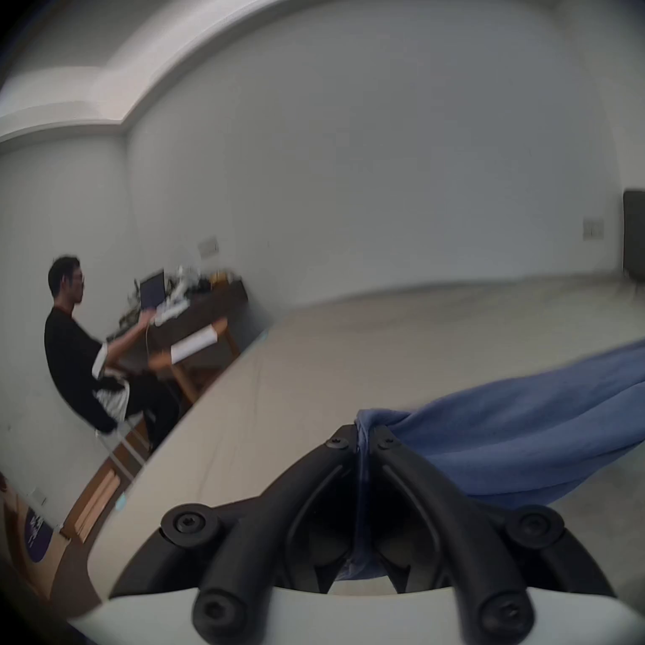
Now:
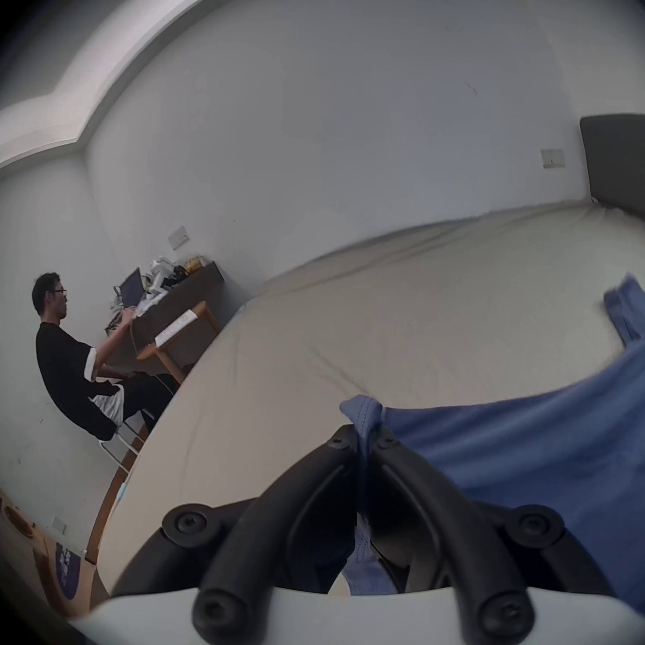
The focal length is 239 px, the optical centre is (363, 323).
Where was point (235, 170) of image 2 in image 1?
[276, 191]
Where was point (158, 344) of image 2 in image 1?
[174, 358]
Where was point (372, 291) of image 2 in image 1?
[404, 355]
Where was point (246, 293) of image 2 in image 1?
[270, 318]
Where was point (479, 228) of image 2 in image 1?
[514, 295]
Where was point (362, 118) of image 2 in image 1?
[415, 161]
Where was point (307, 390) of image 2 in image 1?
hidden
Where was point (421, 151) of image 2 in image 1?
[468, 205]
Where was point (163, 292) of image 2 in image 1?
[185, 301]
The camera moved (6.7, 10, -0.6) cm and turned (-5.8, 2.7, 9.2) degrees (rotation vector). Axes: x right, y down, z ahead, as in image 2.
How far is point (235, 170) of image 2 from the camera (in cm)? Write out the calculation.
Same point in image 1: (276, 191)
Lens distortion: too large to triangulate
Estimated depth ≈ 95.2 cm
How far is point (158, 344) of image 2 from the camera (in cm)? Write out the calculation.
Same point in image 1: (174, 358)
Lens distortion: too large to triangulate
Estimated depth ≈ 72.7 cm
